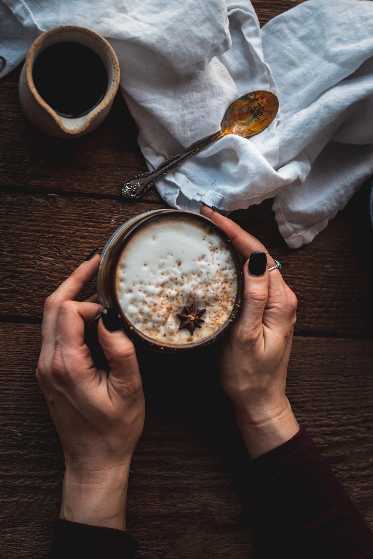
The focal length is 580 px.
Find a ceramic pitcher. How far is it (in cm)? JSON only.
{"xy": [44, 109], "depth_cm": 43.0}
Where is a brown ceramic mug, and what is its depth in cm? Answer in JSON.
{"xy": [171, 279], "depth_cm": 43.5}
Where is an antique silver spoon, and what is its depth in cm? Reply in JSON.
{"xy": [232, 123], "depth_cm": 51.4}
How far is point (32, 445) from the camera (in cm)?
49.8
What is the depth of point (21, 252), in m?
0.502
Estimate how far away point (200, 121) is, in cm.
50.3
